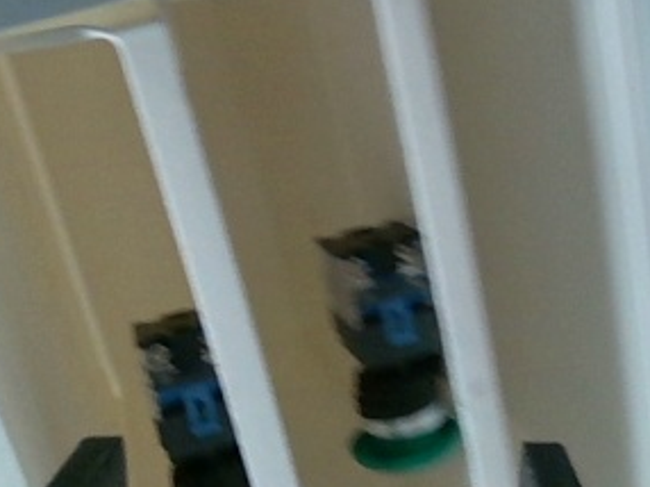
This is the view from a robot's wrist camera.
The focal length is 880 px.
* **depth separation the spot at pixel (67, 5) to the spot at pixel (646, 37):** 5.2 cm
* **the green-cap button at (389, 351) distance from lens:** 28.9 cm
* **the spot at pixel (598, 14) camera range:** 25.9 cm
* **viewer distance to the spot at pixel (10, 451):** 23.4 cm
